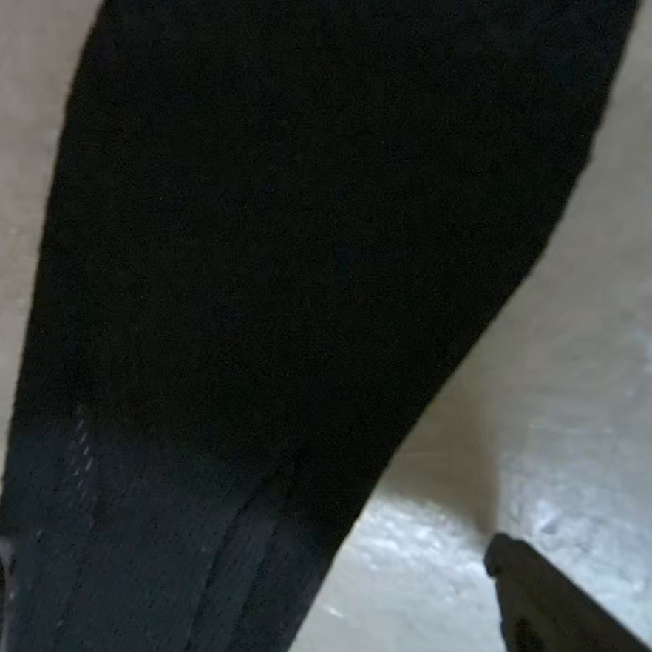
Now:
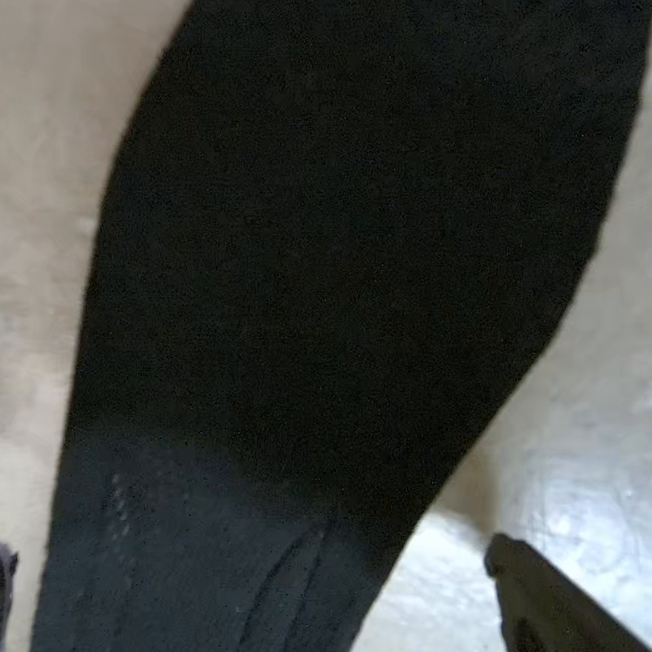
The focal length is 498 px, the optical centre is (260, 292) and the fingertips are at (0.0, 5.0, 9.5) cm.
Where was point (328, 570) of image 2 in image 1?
[297, 509]
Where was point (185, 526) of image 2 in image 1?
[150, 463]
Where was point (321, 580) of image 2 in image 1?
[291, 520]
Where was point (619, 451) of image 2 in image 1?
[600, 386]
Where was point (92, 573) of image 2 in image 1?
[52, 511]
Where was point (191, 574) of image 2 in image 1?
[157, 511]
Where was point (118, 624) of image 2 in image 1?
[79, 565]
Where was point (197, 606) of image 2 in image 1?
[162, 546]
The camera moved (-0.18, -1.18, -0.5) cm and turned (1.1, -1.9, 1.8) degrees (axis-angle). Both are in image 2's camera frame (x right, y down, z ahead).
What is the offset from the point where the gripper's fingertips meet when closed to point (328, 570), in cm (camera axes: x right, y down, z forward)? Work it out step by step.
In image 1: (297, 509)
Lens distortion: small, but non-square pixels can throw off triangulation
Depth ≈ 10.1 cm
Right of the camera ≈ 1.4 cm
Down from the camera ≈ 5.3 cm
From the fingertips = (right, down, depth) - fingertips = (1.4, 5.3, 10.1) - (0.0, 5.0, 9.5) = (1.4, 0.3, 0.6) cm
Would closing now pinch that exact spot? yes
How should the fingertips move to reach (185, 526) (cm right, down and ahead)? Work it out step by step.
In image 1: (150, 463)
Lens distortion: small
Corrected for the turn = (150, 463) rotated by (-1.1, 1.9, -1.8) degrees = (172, 476)
Parallax in y = 476 - 526 = -50 px
Pixels from centre = 476 - 292 = 184 px
Depth = (focal length * move down - pixels from centre * move ahead) / parallax = (498 * (-1.18) - 184 * (-0.5)) / (-50) = (-587.64 - (-92)) / (-50) = -495.64 / (-50) = 9.9 cm
Right of the camera ≈ -1.5 cm
Down from the camera ≈ 4.4 cm
From the fingertips = (right, down, depth) - fingertips = (-1.5, 4.4, 9.9) - (0.0, 5.0, 9.5) = (-1.5, -0.6, 0.4) cm
Would closing now pinch that exact spot? maybe
